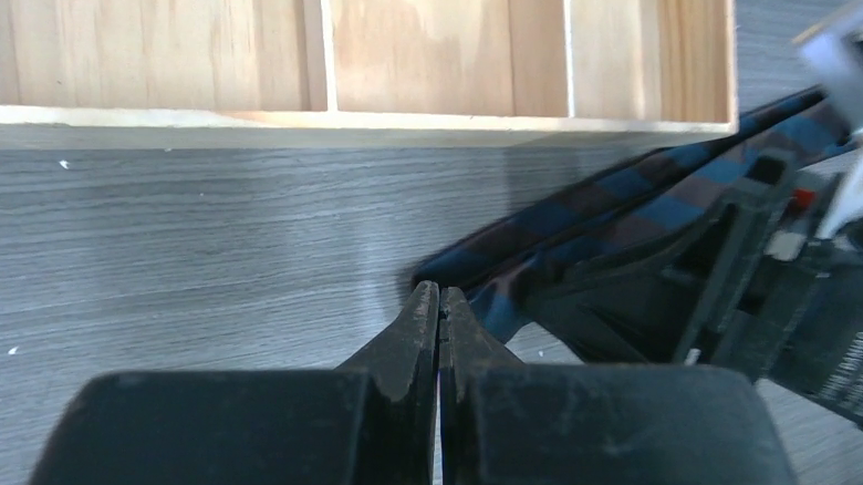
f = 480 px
the striped fabric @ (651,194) sideways correction - right by 5.2 inches
the light wooden tray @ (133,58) lateral position vs fingertips - left by 4.8 inches
remaining stroke from the gripper tips to the light wooden tray - 3.7 inches
